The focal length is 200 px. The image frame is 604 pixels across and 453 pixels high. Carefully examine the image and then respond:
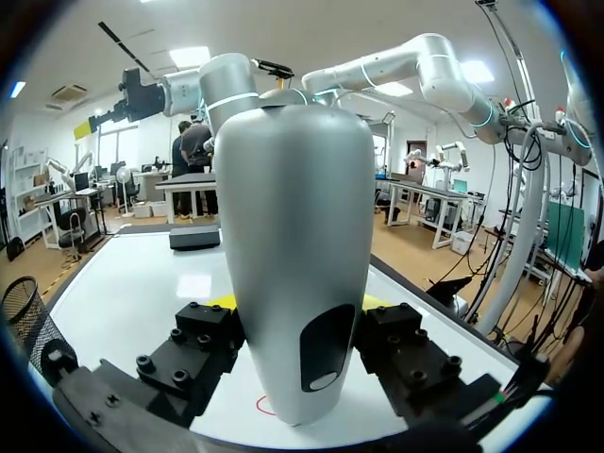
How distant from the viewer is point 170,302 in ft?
0.690

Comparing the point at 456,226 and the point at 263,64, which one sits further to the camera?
the point at 456,226

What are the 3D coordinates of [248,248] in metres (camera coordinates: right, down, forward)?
(-0.017, 0.009, 0.063)

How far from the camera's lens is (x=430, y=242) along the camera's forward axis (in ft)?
8.267

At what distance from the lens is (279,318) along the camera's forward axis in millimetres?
67

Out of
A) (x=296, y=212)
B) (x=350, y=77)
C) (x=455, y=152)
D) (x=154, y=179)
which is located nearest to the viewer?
(x=296, y=212)

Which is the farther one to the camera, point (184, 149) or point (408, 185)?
point (408, 185)

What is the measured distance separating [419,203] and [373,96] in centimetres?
290.5

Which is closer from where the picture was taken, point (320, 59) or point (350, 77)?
point (350, 77)

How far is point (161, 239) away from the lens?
394mm

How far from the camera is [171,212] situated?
139.6cm

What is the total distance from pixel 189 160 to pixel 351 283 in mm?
2923

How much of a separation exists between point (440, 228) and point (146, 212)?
4.685 meters

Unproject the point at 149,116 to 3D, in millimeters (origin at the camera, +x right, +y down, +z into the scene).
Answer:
(-286, -196, 256)

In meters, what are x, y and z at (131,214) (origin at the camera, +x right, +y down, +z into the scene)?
(-3.344, -0.112, 2.875)

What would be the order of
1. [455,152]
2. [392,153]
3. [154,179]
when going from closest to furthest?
1. [154,179]
2. [455,152]
3. [392,153]

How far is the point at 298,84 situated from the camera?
3.387 meters

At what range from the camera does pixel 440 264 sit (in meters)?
1.860

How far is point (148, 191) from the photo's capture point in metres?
3.016

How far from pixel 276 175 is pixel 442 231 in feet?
11.911

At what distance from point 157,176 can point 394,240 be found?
4.211 metres

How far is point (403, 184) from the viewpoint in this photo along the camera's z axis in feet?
9.847

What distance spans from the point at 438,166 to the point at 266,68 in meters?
2.855
